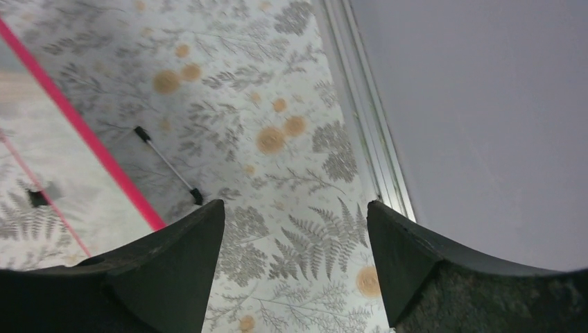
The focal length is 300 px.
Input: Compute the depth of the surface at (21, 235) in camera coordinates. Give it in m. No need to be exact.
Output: I'd estimate 0.41 m.
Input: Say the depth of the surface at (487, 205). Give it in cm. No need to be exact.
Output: Estimated at 38 cm.
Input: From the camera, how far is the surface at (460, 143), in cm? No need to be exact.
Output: 41 cm from the camera.
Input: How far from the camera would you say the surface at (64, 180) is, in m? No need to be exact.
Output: About 0.42 m.
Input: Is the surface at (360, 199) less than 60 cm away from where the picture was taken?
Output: yes
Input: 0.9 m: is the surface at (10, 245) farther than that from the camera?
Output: no
